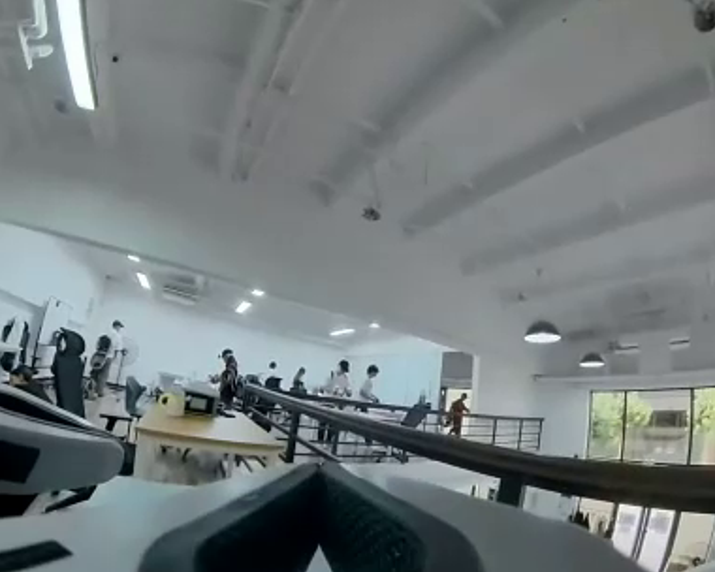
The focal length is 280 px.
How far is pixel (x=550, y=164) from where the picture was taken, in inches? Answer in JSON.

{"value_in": 113.4}

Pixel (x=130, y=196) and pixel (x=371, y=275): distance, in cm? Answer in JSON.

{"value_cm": 348.5}

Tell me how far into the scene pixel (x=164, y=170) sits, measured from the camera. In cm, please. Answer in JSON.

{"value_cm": 302.4}

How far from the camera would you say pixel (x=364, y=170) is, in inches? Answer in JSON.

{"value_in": 137.5}

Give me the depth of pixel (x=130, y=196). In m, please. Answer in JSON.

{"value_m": 2.781}

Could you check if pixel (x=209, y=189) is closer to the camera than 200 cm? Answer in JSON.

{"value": false}

